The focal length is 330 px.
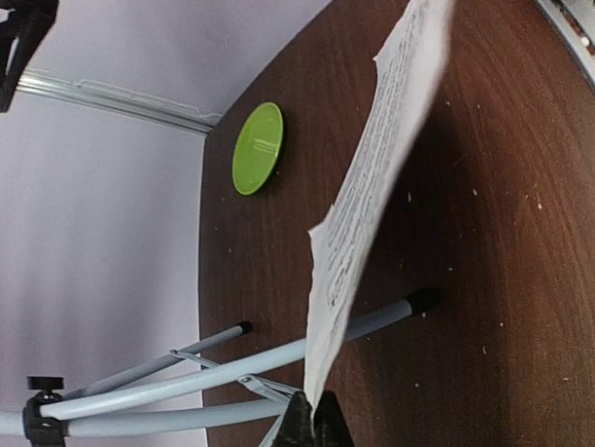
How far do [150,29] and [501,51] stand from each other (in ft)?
2.00

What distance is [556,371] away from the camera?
155mm

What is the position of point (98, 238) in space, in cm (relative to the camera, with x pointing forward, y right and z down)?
(59.9, -41.5, 2.7)

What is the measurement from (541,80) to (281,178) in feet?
1.14

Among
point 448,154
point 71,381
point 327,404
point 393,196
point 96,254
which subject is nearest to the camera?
point 327,404

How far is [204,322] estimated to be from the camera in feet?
2.02

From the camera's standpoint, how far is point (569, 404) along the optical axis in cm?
14.0

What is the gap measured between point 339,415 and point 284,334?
339mm

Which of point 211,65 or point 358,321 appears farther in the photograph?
point 211,65

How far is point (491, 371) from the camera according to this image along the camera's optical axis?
0.19 metres

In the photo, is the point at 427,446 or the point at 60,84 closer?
the point at 427,446

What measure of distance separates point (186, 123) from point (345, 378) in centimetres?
72.0

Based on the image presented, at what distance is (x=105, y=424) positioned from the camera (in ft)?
0.62

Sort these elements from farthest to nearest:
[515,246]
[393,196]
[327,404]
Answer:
[393,196]
[515,246]
[327,404]

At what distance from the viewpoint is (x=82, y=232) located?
58.1 centimetres

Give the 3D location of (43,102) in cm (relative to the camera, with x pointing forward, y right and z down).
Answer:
(58.7, -60.7, -29.2)

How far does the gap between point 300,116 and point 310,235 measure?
178mm

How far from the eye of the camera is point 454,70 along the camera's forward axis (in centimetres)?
25.8

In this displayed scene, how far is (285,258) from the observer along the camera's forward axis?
0.42m

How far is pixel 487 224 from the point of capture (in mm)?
220

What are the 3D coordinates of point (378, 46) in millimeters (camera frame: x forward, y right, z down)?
(343, 94, -211)

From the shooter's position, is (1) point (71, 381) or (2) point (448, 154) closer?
(2) point (448, 154)

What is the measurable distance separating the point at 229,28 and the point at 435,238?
1.828 ft
